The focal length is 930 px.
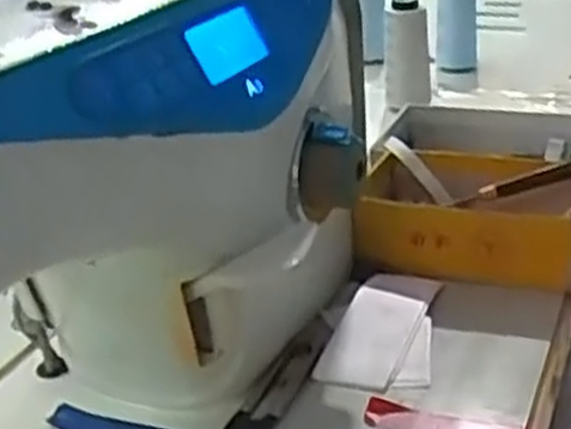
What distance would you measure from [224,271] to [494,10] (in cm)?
96.6

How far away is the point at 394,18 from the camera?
34.69 inches

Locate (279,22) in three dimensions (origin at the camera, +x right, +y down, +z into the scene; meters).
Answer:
(-0.003, -0.097, 0.467)

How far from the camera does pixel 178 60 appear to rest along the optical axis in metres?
0.407

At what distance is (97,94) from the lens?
1.204 ft

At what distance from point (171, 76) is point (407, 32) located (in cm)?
52.3

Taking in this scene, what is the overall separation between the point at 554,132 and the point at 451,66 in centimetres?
33.7

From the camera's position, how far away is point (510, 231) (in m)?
0.557

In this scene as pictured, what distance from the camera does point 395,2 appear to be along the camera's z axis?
0.902m

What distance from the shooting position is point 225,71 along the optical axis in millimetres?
429

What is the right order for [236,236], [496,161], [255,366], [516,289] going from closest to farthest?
[236,236], [255,366], [516,289], [496,161]

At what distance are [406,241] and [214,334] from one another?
0.163 m

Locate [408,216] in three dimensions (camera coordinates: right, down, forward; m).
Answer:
(0.078, 0.001, 0.584)

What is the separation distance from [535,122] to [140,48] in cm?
40.4

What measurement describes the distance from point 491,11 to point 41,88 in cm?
105.8

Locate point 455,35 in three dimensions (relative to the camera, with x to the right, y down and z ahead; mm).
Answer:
(189, -200, 1016)

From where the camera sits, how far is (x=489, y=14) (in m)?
1.301

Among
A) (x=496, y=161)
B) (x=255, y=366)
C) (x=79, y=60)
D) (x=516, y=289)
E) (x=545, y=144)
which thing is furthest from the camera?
(x=545, y=144)

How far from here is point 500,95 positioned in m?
0.960

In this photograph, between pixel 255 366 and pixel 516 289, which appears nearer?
pixel 255 366

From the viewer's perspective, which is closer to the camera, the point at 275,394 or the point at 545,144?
the point at 275,394

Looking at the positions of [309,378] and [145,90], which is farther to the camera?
[309,378]

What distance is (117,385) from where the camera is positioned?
52.5 cm
